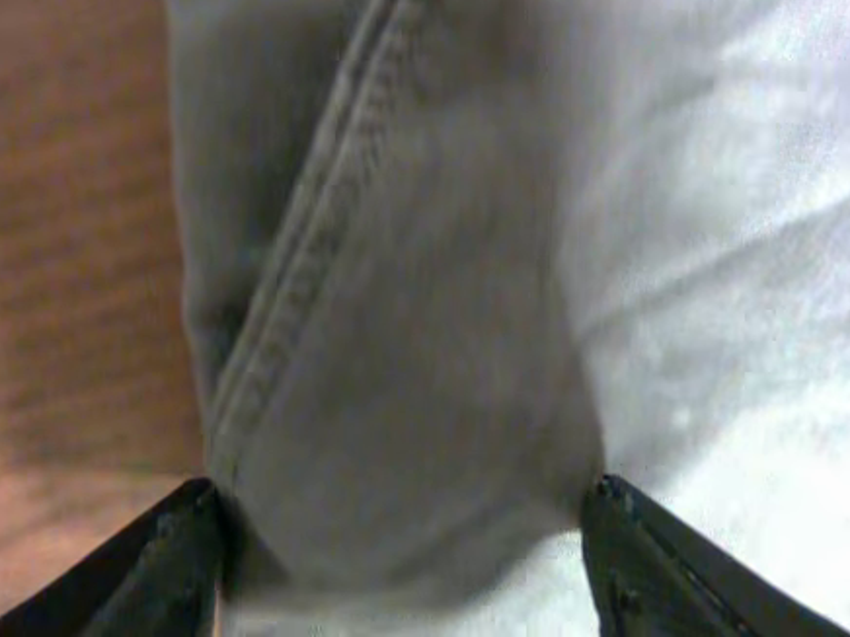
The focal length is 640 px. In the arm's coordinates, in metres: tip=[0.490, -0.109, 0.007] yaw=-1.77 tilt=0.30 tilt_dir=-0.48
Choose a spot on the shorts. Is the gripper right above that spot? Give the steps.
Shorts: at (422, 326)
Spot straight below the gripper: (394, 477)
Offset right in the image ≈ 0.004 m
Offset up in the image ≈ 0.026 m
Image right, in the arm's axes = (cos(yaw), sin(yaw)) = (cos(-1.77), sin(-1.77)) = (-0.198, -0.980)
Image up, in the arm's axes = (-sin(yaw), cos(yaw)) = (0.980, -0.198)
Move = offset right * image right + offset up * image up = 0.004 * (-0.198, -0.980) + 0.026 * (0.980, -0.198) = (0.025, -0.009) m
New position = tip + move = (0.490, -0.109) + (0.025, -0.009) = (0.515, -0.118) m
Distance to move = sqrt(0.025^2 + (-0.009)^2) = 0.027 m
Lined up (within 0.02 m)? 0.027 >= 0.02, so no
